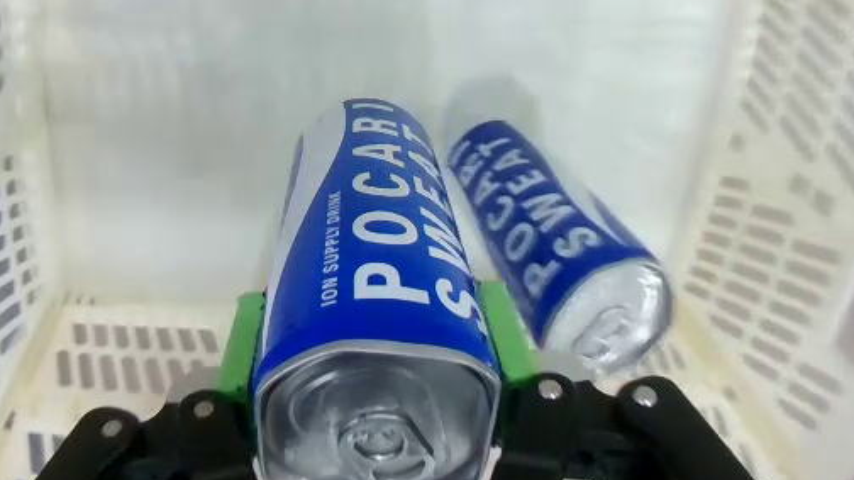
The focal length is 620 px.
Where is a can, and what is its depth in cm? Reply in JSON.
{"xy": [593, 297], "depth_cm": 18.3}
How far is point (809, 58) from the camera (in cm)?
23.0
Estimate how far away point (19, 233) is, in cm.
25.7
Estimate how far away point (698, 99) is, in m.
0.303
